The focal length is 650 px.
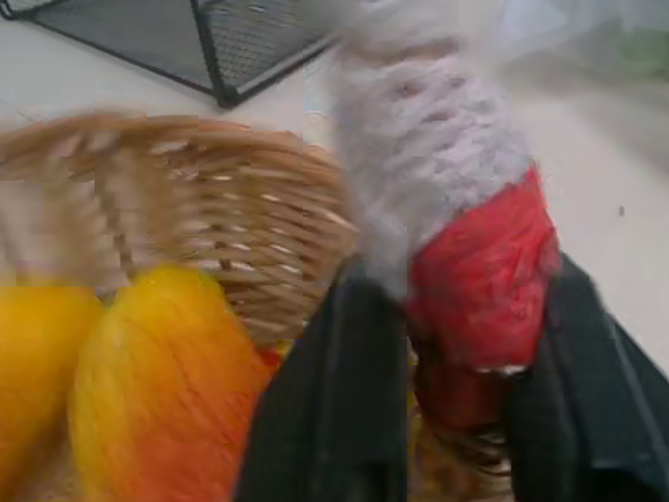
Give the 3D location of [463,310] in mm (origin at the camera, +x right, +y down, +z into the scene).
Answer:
(13, 6, 65)

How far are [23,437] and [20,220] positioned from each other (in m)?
0.07

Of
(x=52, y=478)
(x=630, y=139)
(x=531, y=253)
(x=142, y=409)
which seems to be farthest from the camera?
(x=630, y=139)

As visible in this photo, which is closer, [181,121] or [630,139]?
[181,121]

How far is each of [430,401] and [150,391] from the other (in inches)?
3.51

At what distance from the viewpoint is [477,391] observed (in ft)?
0.23

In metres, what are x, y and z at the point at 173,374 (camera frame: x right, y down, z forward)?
(-0.035, 0.027, 0.149)

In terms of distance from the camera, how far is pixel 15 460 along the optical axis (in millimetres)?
183

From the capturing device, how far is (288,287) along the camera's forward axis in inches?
8.38

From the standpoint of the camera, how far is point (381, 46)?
2.66 inches

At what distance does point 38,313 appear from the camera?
7.31 inches

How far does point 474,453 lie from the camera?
0.08 metres

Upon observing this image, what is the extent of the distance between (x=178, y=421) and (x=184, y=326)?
22mm

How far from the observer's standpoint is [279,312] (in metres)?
0.22

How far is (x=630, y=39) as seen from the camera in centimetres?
35.4

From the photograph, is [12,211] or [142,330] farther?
[12,211]
